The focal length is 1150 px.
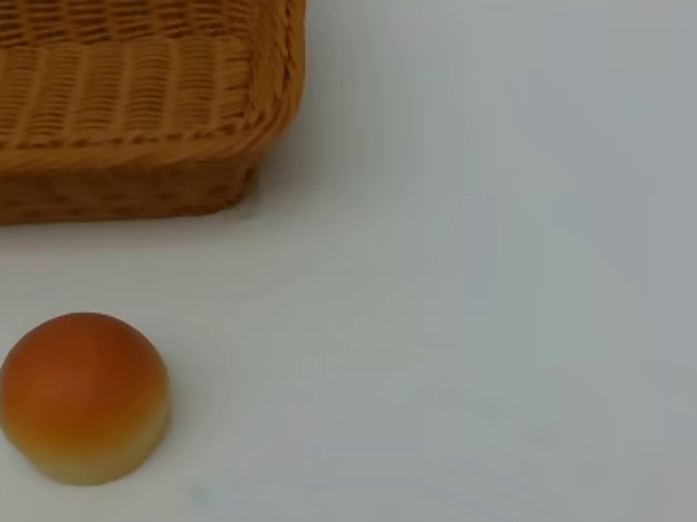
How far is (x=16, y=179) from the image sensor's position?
1.705 ft

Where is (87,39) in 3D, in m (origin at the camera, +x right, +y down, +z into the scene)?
(-0.153, -0.130, 0.678)

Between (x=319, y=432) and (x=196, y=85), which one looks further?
(x=196, y=85)

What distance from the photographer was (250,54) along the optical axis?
65.5cm

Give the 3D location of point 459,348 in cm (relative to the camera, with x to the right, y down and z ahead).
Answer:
(4.7, 3.7, 49.0)

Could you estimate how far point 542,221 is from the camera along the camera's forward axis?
54.1 centimetres

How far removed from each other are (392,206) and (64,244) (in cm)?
15.9

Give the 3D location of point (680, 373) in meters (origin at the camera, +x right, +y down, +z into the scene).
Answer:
(0.133, 0.045, 0.473)

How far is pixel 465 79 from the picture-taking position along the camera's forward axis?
623 mm

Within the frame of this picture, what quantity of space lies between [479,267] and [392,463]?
0.113 meters

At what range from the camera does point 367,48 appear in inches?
25.59

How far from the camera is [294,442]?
46.0 centimetres

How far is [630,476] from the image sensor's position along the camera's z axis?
0.439m

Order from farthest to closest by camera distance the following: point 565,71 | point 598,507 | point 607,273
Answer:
point 565,71, point 607,273, point 598,507

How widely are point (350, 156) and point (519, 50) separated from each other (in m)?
0.122

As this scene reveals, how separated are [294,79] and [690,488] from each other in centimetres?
24.7

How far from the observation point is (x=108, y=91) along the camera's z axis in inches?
25.37

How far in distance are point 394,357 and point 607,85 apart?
213mm

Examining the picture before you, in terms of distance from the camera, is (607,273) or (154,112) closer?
(607,273)

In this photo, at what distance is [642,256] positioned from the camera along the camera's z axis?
52.1cm

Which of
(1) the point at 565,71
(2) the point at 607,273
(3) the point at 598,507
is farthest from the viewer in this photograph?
(1) the point at 565,71

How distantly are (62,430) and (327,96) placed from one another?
0.266 metres
